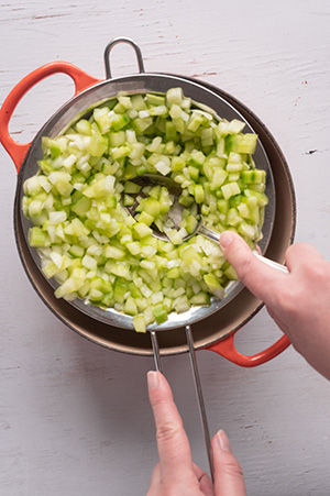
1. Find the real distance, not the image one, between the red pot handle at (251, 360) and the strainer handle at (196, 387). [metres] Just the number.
0.045
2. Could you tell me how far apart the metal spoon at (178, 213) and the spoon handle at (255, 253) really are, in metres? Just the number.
0.087
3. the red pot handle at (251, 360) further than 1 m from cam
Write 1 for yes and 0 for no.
0
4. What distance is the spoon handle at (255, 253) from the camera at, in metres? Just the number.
0.556
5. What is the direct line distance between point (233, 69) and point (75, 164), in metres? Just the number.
0.155
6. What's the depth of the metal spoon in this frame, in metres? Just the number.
0.618
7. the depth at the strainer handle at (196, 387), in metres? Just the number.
0.577
